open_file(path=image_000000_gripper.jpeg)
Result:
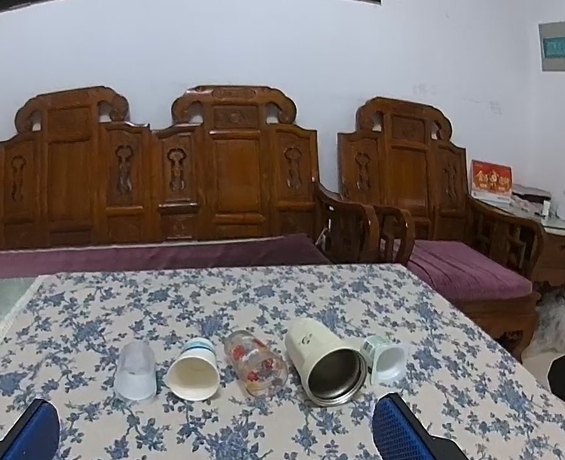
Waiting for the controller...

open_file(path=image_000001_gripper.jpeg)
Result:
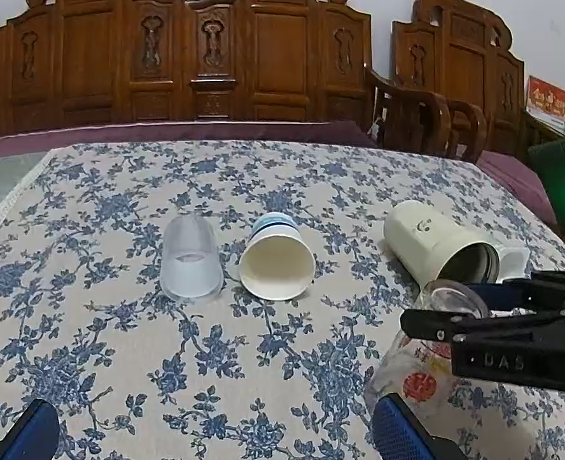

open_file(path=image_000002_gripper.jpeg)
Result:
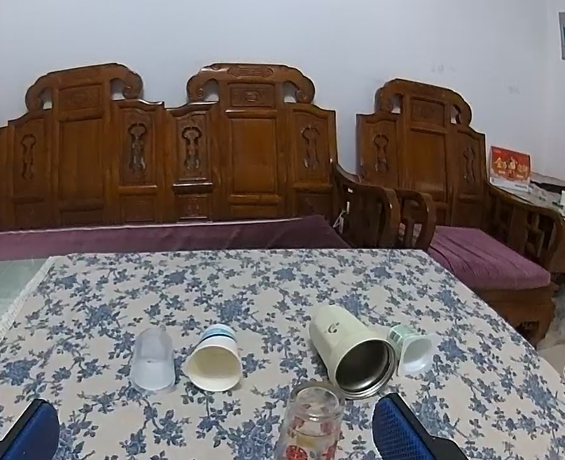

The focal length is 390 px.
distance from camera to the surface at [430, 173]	1.75 m
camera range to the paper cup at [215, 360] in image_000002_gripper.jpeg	0.47 m
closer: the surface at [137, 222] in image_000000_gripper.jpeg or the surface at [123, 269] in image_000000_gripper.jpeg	The surface at [123, 269] in image_000000_gripper.jpeg
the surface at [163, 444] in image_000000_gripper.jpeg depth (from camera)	0.41 m
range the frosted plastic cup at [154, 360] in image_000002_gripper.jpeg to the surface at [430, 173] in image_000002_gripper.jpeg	1.62 m
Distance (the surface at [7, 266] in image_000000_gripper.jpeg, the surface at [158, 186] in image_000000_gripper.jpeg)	0.69 m
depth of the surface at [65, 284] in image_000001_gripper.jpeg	0.36 m
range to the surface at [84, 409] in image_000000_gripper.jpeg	0.44 m
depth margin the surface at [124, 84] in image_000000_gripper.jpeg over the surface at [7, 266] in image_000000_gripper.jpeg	0.30 m
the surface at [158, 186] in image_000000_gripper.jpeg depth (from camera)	1.56 m
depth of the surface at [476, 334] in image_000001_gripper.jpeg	0.17 m
